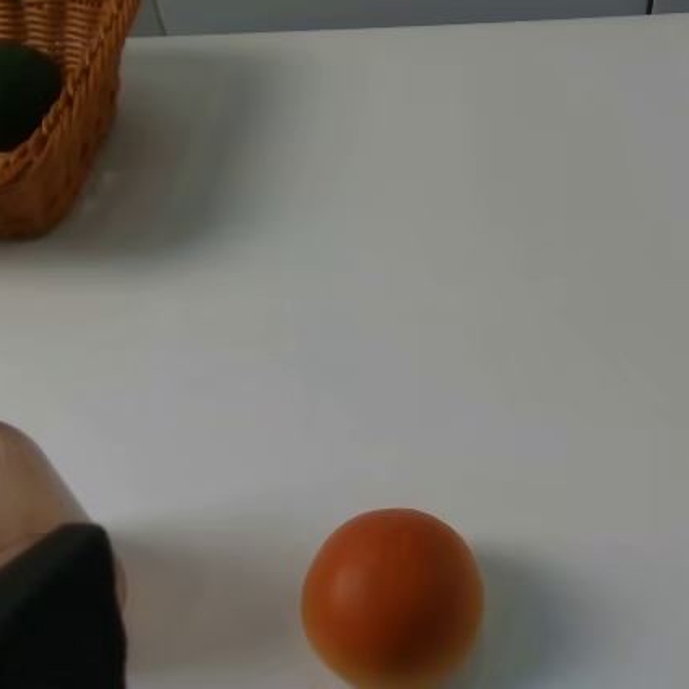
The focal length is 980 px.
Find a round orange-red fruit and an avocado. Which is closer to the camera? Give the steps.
Round orange-red fruit: at (392, 600), depth ≈ 33.1 cm
Avocado: at (2, 86), depth ≈ 54.2 cm
Compare the depths: 33.1 < 54.2
Closer to the camera: round orange-red fruit
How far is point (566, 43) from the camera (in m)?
0.644
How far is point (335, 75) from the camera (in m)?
0.630
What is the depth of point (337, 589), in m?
0.337
